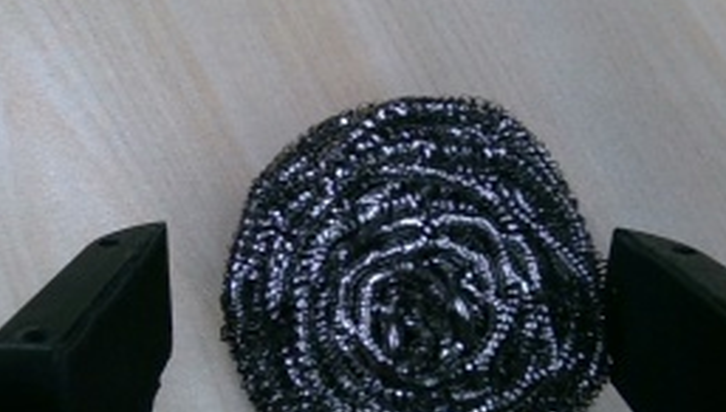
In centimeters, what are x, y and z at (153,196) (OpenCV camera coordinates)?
(-4.3, -0.2, 12.3)

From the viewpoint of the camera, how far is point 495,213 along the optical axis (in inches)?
3.34

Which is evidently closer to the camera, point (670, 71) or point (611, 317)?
point (611, 317)

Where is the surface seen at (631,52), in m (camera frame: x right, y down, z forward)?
(0.054, -0.031, 0.128)

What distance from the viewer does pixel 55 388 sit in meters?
0.060

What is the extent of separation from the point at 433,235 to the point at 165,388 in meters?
0.070

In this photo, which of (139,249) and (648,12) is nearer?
(139,249)

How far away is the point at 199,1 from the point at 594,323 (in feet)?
0.319

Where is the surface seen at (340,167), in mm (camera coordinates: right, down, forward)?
(-3, -5, 87)

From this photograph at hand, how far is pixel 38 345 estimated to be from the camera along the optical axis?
0.060 metres

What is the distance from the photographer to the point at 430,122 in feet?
0.289

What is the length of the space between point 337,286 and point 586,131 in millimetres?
69

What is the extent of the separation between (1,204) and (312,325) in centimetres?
8.0

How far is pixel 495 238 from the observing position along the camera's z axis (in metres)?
0.084

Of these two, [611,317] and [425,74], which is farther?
[425,74]

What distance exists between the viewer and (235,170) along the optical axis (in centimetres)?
12.4

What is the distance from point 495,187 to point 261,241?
0.110 ft

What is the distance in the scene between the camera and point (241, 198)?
124 millimetres

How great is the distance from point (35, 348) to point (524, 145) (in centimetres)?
6.7

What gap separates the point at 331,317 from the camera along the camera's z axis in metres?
0.084

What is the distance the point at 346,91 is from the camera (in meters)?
0.126
